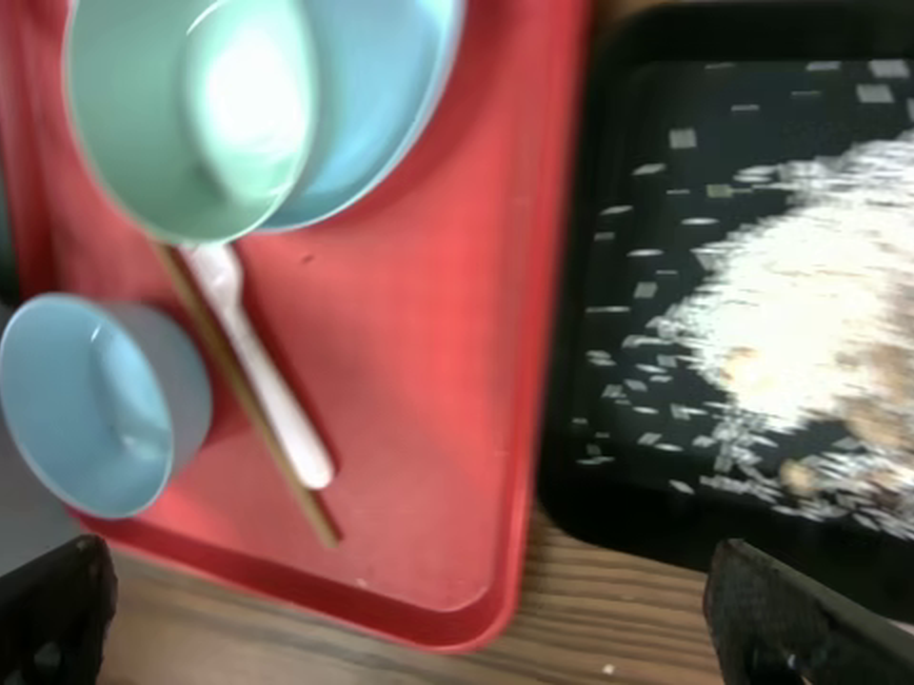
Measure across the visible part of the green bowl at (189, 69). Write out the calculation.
Physical size ≈ 10.2 cm
Edges: (71, 121), (315, 121)
Size in pixels = 315 - 71 = 244 px
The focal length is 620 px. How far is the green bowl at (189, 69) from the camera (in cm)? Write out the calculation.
Depth = focal length · physical size / size in pixels = 620 · 10.2 / 244 = 25.9 cm
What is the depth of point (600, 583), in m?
0.282
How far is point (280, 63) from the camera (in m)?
0.266
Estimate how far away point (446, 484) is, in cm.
29.6
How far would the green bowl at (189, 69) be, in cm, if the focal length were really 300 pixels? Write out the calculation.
Depth = focal length · physical size / size in pixels = 300 · 10.2 / 244 = 12.5 cm
